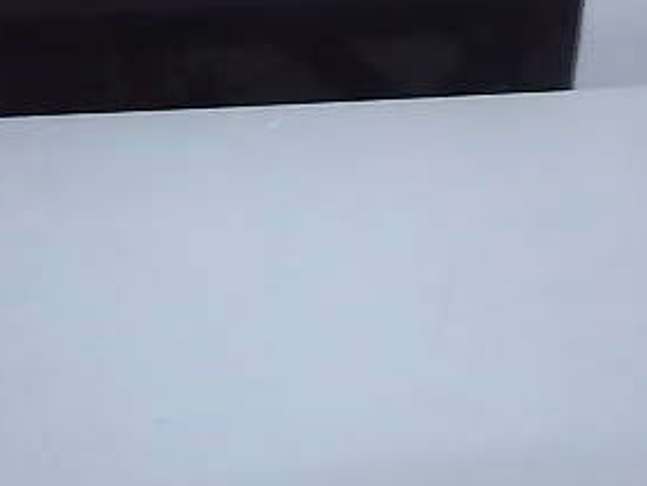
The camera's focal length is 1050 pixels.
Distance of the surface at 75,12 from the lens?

Maybe 0.365 m.

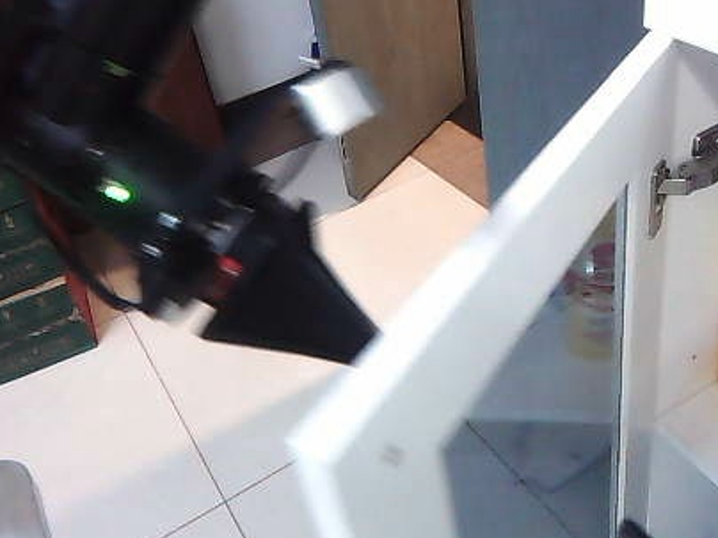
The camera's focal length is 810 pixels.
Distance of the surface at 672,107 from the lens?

Maybe 0.558 m.

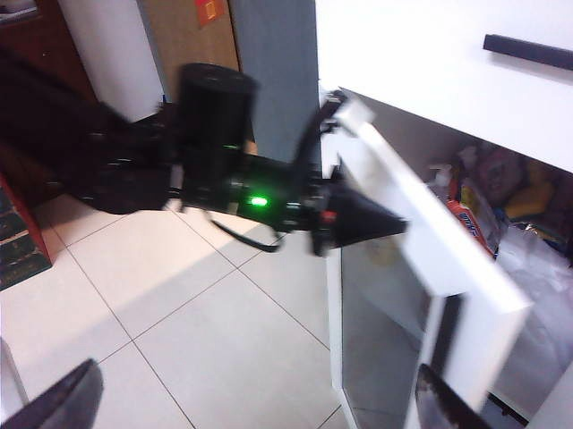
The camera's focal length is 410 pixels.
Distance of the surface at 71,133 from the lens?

Maybe 0.286 m.

